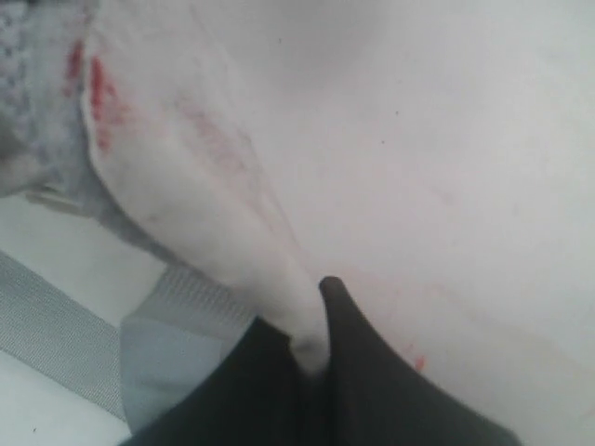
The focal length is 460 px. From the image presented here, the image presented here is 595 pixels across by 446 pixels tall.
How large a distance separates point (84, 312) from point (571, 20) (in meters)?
0.265

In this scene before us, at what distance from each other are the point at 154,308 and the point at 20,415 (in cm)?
8.3

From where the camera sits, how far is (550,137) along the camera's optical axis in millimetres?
218

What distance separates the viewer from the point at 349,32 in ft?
0.703

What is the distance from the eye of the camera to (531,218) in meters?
0.217

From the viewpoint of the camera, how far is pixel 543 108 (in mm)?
218

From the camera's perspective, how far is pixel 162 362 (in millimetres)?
199

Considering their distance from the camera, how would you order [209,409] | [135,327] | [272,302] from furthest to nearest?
[135,327] > [272,302] > [209,409]

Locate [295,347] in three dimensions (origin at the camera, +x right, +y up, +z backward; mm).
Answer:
(0, -28, -88)

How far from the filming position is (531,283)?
21.7 centimetres

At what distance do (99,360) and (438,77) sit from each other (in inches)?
8.03

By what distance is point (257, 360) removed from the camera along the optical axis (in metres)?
0.080

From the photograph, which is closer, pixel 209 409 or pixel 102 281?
pixel 209 409

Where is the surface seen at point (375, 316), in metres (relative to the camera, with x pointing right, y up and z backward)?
(0.037, -0.054, -0.216)

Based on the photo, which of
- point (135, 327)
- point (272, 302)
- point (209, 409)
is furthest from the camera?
point (135, 327)

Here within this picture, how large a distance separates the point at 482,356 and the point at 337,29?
168 millimetres

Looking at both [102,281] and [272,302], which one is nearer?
[272,302]

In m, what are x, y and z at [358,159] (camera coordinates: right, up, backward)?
(0.029, 0.020, -0.215)

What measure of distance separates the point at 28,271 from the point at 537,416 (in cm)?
24.7

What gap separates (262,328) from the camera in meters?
0.092

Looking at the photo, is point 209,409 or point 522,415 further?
point 522,415

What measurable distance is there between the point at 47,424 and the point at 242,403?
0.194m

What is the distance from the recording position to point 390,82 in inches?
8.47
